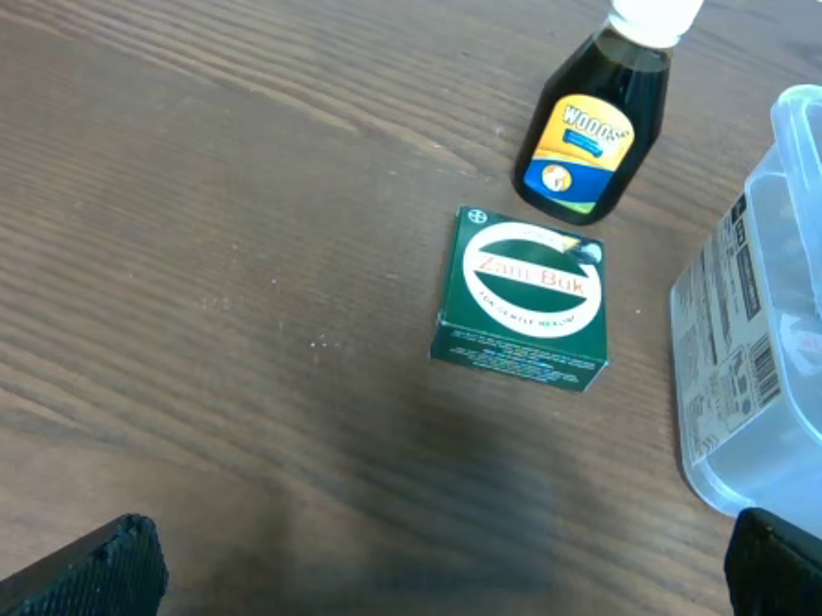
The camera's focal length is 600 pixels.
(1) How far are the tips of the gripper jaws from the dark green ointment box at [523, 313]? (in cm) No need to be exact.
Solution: 14 centimeters
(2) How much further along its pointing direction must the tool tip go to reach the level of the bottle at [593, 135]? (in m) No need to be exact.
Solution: 0.19 meters
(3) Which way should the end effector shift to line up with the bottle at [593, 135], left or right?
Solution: right
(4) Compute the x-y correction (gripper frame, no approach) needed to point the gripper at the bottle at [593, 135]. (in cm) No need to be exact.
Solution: 7 centimeters to the right, then 4 centimeters up
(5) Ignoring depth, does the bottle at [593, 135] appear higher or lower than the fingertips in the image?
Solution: higher
